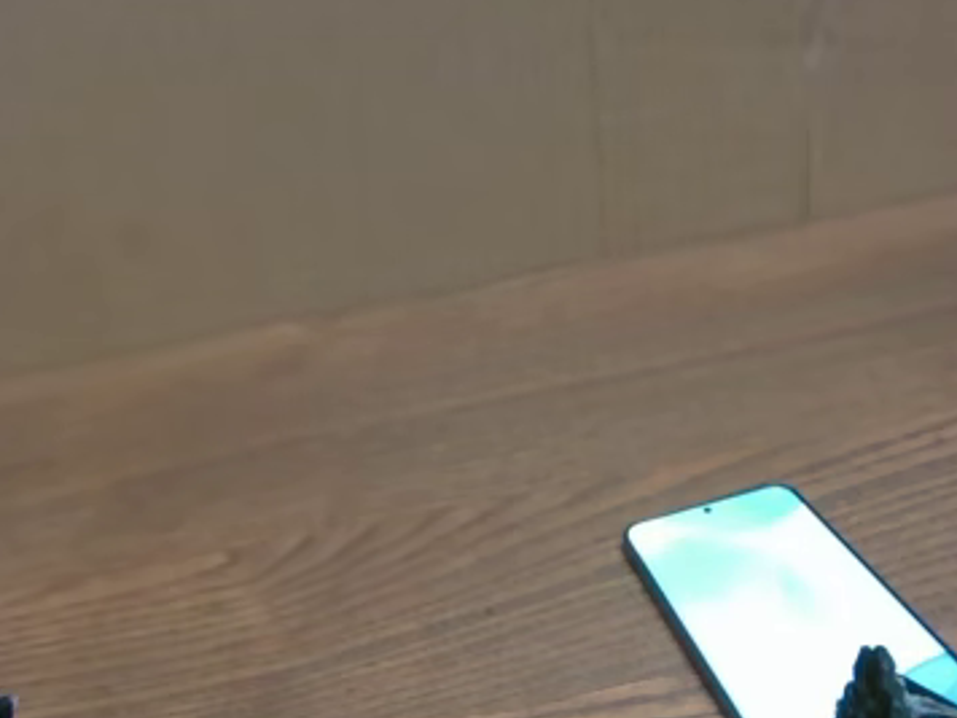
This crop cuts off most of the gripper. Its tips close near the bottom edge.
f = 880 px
The lateral shift required before the jaws line up with the phone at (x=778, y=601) is 5 inches right.
